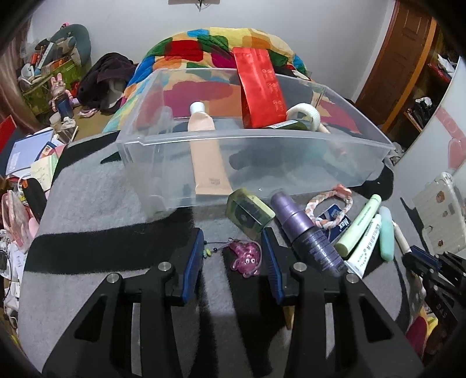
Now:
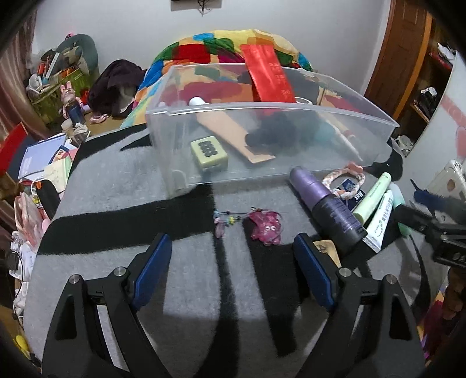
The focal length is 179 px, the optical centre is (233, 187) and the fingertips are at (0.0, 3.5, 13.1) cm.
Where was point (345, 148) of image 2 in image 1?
[335, 166]
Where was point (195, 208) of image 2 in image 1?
[173, 235]
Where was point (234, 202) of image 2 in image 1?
[215, 228]
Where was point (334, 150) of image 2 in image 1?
[324, 168]
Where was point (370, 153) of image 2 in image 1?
[362, 170]
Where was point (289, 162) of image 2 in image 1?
[272, 184]
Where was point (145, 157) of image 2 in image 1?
[124, 173]
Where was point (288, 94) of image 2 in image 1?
[280, 104]
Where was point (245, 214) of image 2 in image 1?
[225, 244]
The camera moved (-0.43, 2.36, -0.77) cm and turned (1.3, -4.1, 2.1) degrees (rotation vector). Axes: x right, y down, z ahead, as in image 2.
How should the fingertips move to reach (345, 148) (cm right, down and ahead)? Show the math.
In image 1: (335, 166)
Lens distortion: too large to triangulate
Estimated depth: about 15.0 cm
Right of the camera: about 11.2 cm
Down from the camera: about -3.9 cm
From the fingertips = (right, down, depth) - fingertips = (11.2, -3.9, 15.0) - (0.0, 3.5, 13.1) = (11.2, -7.4, 1.9) cm
Between the fingers? no
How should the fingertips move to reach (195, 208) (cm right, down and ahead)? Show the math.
In image 1: (173, 235)
Lens distortion: too large to triangulate
Estimated depth: about 13.6 cm
Right of the camera = (x - centre x) * depth / focal length = (195 - 233) * 13.6 / 179 = -2.9 cm
Down from the camera = (y - centre y) * depth / focal length = (208 - 187) * 13.6 / 179 = 1.6 cm
From the fingertips = (right, down, depth) - fingertips = (-2.9, 1.6, 13.6) - (0.0, 3.5, 13.1) = (-2.9, -1.9, 0.5) cm
Between the fingers? maybe
